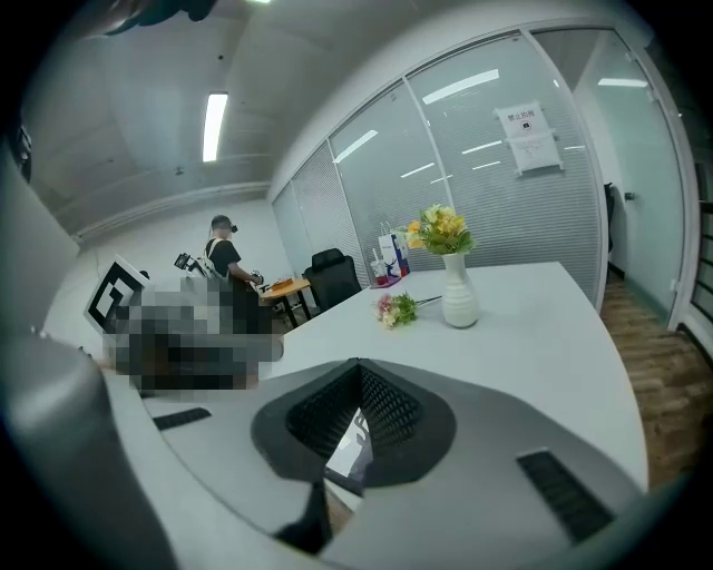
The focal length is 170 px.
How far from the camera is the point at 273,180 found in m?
2.806

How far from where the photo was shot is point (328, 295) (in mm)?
1640

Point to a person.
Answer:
(228, 263)

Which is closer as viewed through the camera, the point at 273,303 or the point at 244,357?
the point at 244,357

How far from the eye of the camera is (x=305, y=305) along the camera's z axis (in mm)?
2627

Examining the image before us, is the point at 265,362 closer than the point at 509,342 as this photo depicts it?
Yes

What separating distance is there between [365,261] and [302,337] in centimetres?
141.6

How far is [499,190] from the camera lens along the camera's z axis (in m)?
0.834

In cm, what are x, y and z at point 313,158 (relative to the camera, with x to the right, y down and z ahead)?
(-60.8, -160.4, 189.0)

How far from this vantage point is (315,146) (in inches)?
68.94

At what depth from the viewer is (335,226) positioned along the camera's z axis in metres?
2.077

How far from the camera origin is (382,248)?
1033mm

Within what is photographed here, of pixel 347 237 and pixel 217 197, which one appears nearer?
pixel 347 237

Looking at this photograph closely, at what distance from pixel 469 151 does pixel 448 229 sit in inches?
41.13

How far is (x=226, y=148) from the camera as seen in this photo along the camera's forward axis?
71.49 inches

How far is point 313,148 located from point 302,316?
2.693 metres

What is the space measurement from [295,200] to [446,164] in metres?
2.338

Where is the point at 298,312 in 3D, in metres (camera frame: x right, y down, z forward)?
(-1.242, 0.644, 3.231)
